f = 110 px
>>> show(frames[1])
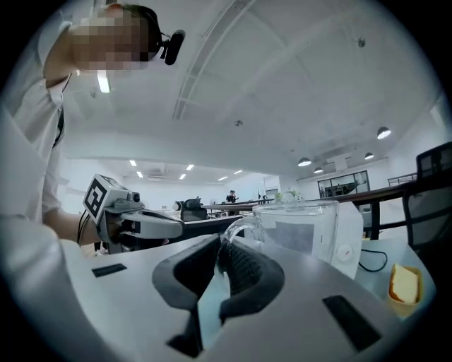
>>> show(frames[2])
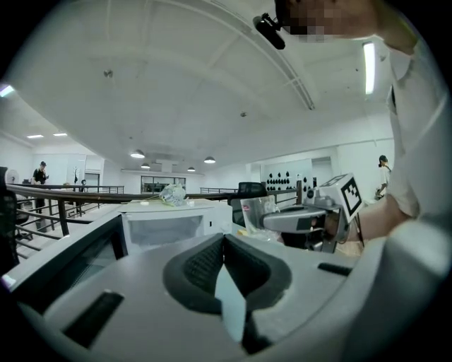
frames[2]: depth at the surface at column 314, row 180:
13 ft.
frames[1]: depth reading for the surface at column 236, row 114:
9 ft.
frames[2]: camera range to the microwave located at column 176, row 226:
2 ft.
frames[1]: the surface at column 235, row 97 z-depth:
7 ft.
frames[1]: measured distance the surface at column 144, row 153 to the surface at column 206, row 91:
7 ft.
